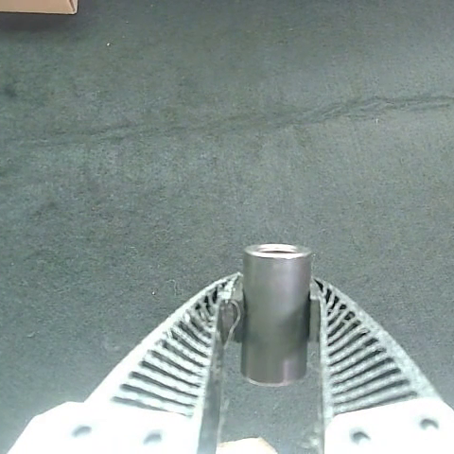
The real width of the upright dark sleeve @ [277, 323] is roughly 0.019 meters.
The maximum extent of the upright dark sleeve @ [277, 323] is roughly 0.040 meters.
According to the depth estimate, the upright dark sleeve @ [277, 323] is 0.120 meters from the camera.
